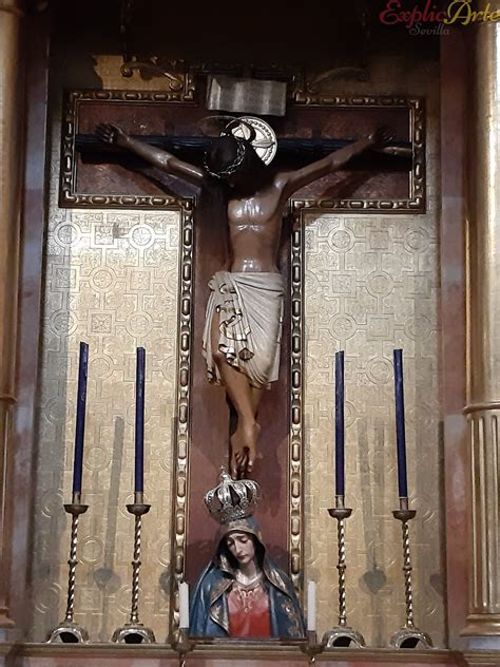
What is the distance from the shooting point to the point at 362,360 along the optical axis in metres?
5.37

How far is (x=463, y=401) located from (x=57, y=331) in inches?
58.9

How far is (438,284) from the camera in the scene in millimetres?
5438

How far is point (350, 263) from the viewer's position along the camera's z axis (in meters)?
5.46

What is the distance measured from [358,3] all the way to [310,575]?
2.17 meters

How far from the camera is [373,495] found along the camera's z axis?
207 inches

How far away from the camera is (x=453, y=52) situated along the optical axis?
5426 mm

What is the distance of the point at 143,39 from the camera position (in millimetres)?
5625

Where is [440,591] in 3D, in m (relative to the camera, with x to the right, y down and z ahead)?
(0.67, 0.91, 5.15)

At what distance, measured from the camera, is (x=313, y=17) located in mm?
5660

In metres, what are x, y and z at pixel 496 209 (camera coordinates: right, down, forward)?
(0.83, -0.42, 4.91)

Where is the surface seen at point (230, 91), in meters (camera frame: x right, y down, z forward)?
(-0.07, -0.90, 5.44)

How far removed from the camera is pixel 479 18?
5.09 m

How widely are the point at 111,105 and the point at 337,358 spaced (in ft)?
4.41

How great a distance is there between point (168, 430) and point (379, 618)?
1008 mm

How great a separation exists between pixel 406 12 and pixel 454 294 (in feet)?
3.64

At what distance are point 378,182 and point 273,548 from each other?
4.74 ft

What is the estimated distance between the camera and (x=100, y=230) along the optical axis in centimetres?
546
